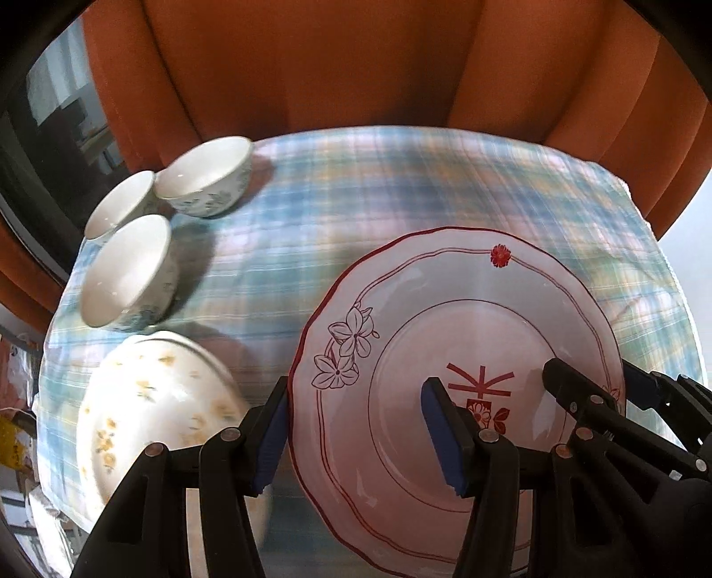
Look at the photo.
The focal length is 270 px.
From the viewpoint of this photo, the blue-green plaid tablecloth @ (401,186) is 31.0 centimeters away.
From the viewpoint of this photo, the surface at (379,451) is 11.4 centimeters away.
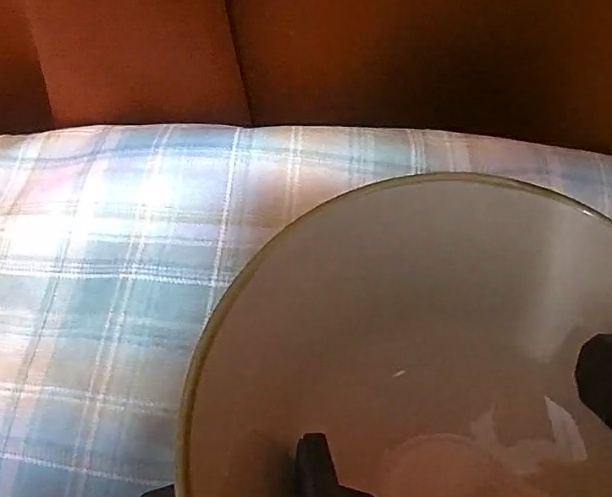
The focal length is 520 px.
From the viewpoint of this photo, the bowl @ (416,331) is 12.7 centimeters away.
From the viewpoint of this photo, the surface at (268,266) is 10.5 centimeters away.
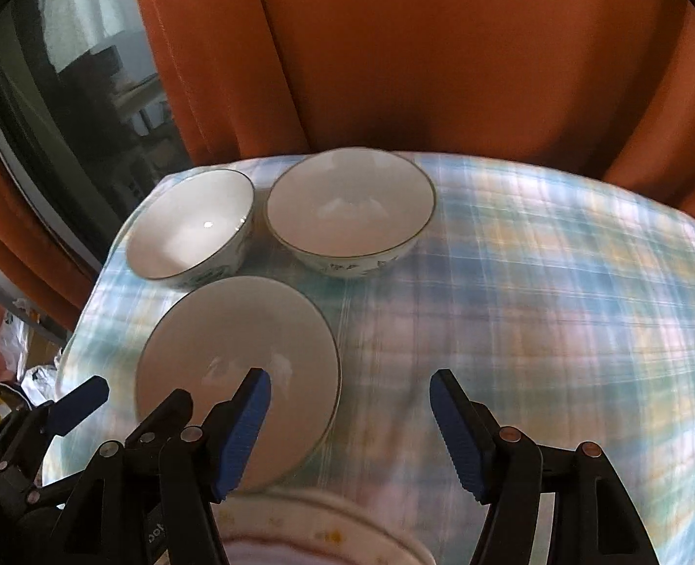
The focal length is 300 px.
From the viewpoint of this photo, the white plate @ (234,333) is 18.3 centimeters away.
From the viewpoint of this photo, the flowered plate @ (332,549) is 10.8 centimeters away.
